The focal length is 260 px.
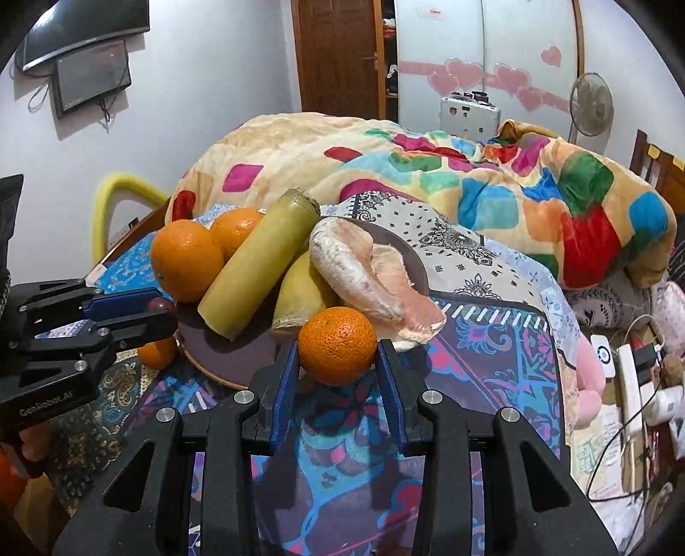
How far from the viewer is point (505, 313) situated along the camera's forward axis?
6.77 inches

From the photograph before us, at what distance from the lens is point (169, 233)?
0.504 feet

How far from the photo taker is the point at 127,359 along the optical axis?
164 millimetres

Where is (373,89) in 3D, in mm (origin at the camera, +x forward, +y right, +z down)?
(1930, 360, -1777)

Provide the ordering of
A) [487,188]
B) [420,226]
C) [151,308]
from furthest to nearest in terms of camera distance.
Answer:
[487,188]
[420,226]
[151,308]

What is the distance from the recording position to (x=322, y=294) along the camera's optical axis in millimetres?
154

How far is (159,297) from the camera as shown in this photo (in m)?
0.146

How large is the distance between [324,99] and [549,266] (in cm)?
258.6

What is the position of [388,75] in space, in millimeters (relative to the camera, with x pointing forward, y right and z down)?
(1406, 379, -1467)

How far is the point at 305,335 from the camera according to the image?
0.372 ft

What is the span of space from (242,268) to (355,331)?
0.293 feet

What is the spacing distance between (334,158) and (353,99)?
215.3 centimetres

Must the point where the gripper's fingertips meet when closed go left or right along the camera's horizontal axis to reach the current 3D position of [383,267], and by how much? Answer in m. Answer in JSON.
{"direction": "right", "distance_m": 0.031}

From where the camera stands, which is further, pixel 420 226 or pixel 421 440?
pixel 420 226

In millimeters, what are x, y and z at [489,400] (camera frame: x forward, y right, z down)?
(128, 93, 70)

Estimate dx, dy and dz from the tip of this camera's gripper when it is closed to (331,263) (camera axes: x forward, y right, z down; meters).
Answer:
(0.012, -0.003, -0.047)

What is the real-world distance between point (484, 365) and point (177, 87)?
69.11 inches

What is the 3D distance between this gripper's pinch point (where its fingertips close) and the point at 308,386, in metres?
0.028

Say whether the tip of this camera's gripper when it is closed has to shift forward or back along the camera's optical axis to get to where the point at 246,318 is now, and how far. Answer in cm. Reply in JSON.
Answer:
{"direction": "forward", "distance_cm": 3.2}

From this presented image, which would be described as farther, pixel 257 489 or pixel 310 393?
pixel 310 393

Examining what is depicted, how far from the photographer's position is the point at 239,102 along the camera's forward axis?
1.545m

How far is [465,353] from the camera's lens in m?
0.156

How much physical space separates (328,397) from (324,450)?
32mm

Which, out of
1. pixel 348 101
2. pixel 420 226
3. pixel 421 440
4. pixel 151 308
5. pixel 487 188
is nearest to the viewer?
pixel 421 440

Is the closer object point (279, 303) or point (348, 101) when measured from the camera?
point (279, 303)

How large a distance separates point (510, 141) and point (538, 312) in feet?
2.960

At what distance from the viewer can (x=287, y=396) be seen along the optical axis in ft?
0.281
